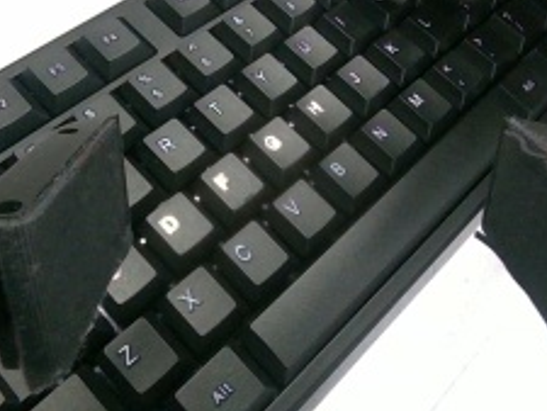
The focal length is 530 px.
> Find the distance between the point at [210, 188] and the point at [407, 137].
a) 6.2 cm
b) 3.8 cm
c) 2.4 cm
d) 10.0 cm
a
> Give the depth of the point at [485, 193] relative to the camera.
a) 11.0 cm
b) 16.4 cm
b
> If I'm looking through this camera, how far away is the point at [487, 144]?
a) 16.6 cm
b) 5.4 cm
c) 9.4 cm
a
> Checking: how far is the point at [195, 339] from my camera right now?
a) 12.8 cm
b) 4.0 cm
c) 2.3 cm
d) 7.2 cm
a
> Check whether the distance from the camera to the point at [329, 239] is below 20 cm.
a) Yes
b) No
a
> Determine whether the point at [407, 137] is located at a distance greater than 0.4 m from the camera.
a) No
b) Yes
a
